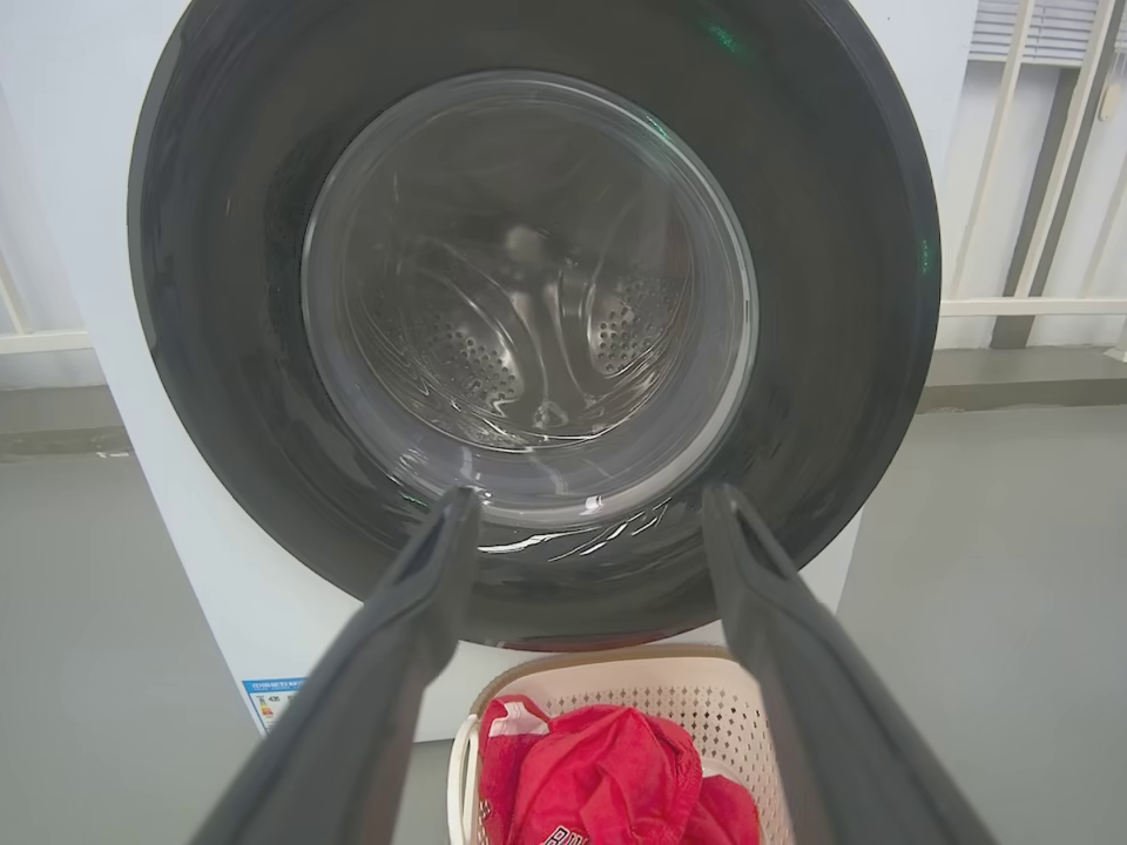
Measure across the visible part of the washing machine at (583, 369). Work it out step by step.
Real span: about 53.1 cm
Edges: (103, 369), (925, 369)
Span in the image = 925 - 103 = 822 px
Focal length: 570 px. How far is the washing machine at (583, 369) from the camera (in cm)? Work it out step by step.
Depth = focal length * real span / span in the image = 570 * 53.1 / 822 = 36.8 cm
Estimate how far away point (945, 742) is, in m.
0.58
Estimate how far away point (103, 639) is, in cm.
74.6
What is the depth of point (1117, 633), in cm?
71.7
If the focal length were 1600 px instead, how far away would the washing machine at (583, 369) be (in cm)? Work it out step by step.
Depth = focal length * real span / span in the image = 1600 * 53.1 / 822 = 103.4 cm
